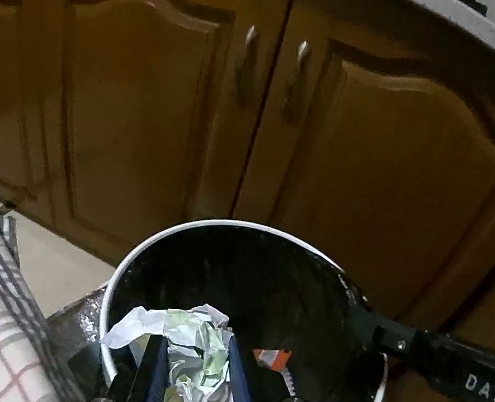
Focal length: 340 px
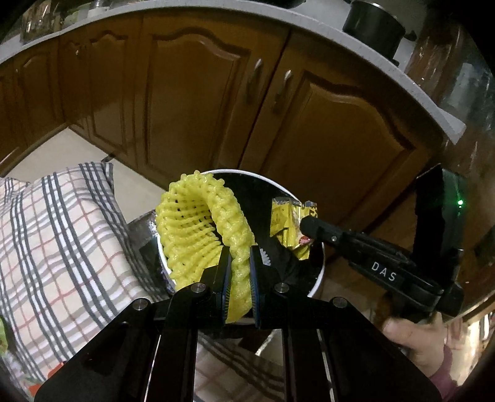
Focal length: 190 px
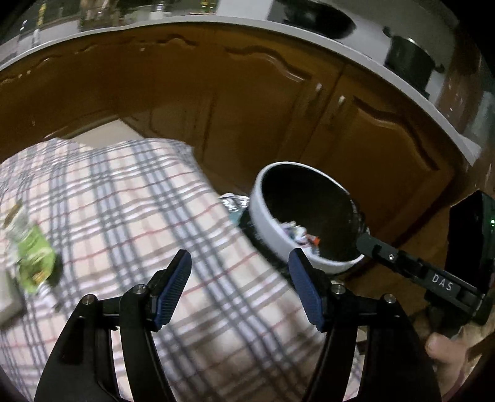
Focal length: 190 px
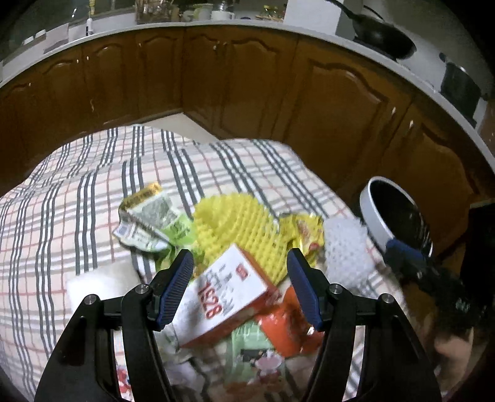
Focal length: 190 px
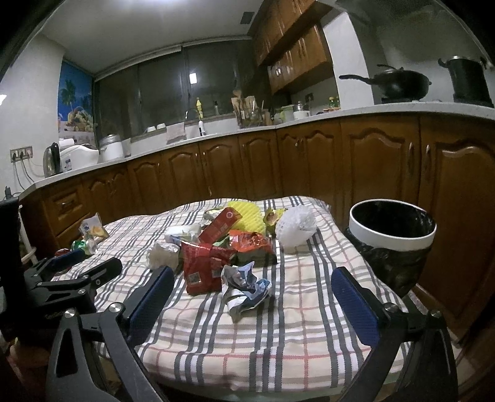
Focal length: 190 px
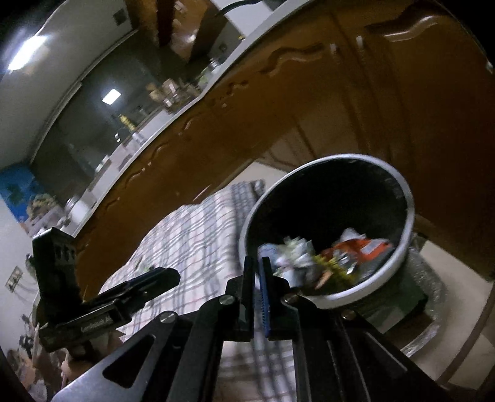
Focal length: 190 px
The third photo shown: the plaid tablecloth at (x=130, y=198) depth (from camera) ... 22.0 centimetres
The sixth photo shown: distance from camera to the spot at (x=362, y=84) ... 29.8 centimetres
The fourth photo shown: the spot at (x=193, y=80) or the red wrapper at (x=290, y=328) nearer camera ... the red wrapper at (x=290, y=328)
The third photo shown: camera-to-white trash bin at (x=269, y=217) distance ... 21.9 centimetres
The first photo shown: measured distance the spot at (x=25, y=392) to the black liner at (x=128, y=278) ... 10.5 centimetres
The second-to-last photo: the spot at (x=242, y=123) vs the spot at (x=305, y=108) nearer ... the spot at (x=305, y=108)
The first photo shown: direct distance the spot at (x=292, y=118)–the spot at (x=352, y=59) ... 12.4 centimetres
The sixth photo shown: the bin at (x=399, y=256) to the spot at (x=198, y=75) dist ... 204.9 centimetres
